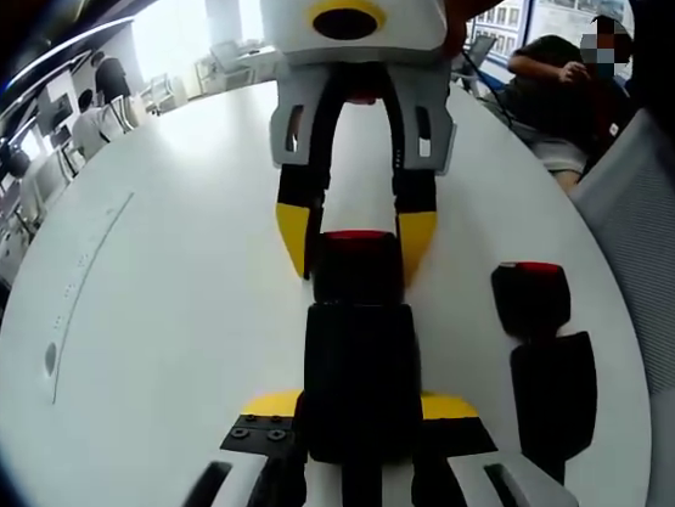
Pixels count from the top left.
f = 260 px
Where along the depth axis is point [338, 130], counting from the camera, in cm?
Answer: 29.6cm
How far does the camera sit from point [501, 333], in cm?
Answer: 13.0cm
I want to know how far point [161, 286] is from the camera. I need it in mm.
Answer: 169mm
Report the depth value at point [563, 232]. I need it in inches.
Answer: 7.0in
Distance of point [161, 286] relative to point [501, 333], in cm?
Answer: 24.6cm
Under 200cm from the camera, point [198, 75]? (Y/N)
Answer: N
